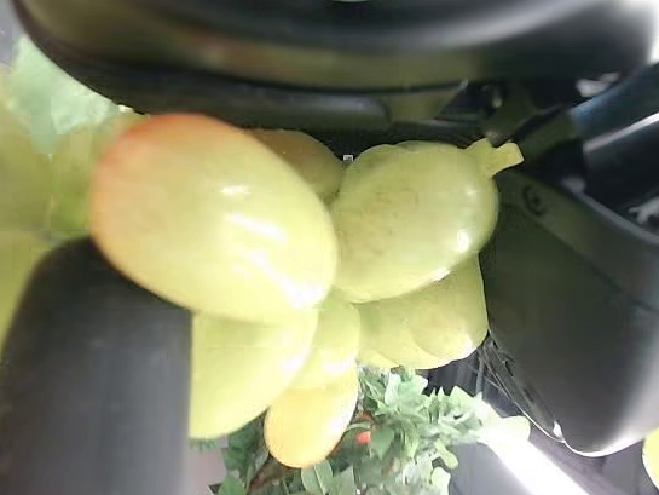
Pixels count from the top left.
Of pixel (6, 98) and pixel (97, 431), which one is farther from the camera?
pixel (6, 98)

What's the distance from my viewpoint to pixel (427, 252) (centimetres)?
7

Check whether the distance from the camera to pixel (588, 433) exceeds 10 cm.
No

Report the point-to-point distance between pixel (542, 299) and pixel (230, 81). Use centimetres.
7

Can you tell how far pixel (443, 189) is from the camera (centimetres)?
7

